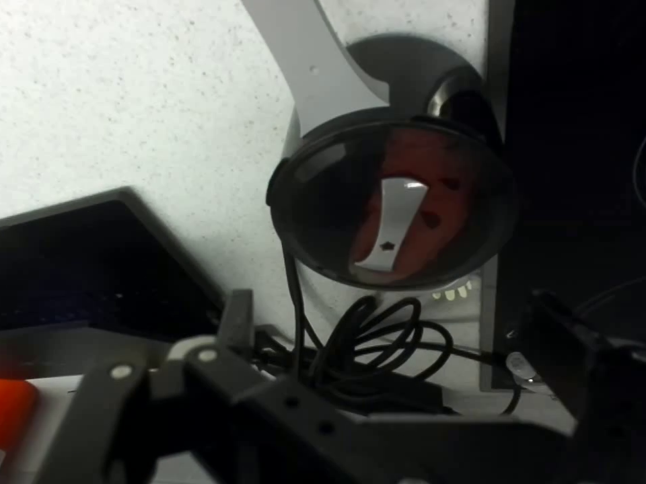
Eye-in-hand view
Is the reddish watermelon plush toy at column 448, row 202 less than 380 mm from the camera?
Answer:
yes
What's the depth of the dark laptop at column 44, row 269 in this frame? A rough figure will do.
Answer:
around 414 mm
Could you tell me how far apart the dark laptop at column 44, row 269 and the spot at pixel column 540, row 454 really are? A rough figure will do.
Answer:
around 429 mm
